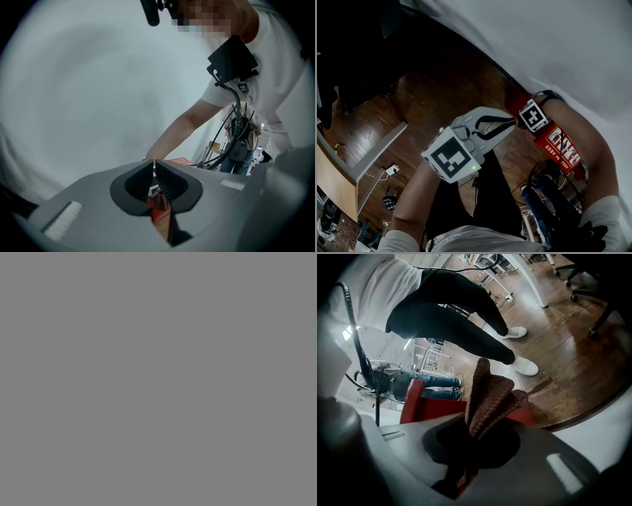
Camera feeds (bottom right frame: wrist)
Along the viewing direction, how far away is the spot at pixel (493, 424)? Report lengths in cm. 6.8 cm
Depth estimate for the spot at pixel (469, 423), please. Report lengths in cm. 7.7 cm
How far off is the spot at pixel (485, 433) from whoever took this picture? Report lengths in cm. 6.6 cm
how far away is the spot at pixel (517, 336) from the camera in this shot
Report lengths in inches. 20.6 in
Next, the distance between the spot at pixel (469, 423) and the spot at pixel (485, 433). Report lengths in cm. 2.2 cm
